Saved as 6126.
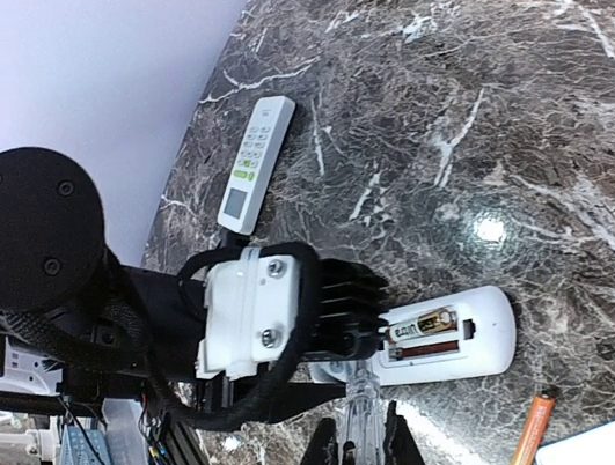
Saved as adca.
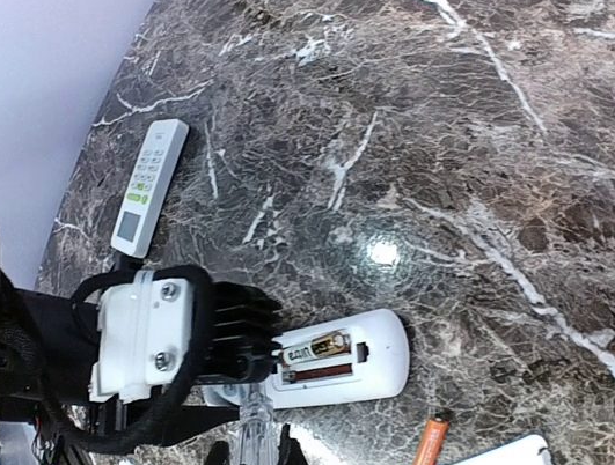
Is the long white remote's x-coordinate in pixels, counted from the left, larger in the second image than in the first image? no
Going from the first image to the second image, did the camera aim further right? yes
